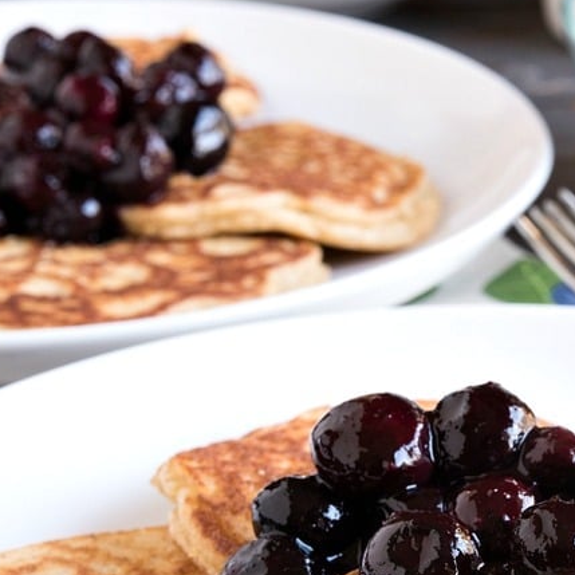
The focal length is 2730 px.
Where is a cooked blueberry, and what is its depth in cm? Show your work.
Pixel: (373, 444)
Edge pixels: (312, 451), (433, 438)
Apparent size = sqrt((433 - 312)^2 + (451 - 438)^2) = 122 px
Real size ≈ 1.6 cm
Distance = focal length * real size / apparent size = 2730 * 1.6 / 122 = 35.8 cm
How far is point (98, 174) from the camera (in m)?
0.492
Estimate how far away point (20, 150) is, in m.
0.496
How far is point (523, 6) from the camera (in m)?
0.702
